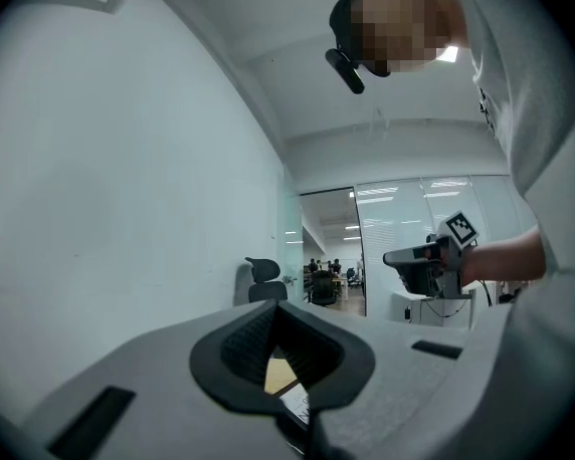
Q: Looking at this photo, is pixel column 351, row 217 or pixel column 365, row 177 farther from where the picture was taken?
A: pixel column 351, row 217
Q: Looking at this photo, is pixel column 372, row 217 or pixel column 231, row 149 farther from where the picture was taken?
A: pixel column 372, row 217
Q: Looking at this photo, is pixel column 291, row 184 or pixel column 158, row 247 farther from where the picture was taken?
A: pixel column 291, row 184
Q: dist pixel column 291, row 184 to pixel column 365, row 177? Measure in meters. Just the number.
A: 1.24
